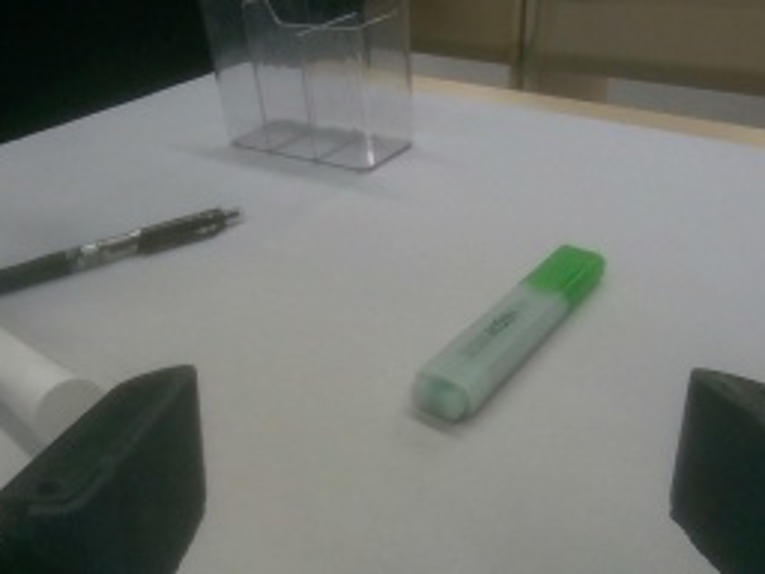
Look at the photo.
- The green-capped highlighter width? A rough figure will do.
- About 2cm
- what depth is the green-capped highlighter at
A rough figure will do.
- About 25cm
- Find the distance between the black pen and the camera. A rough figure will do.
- About 34cm
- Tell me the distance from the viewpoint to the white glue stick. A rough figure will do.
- About 23cm
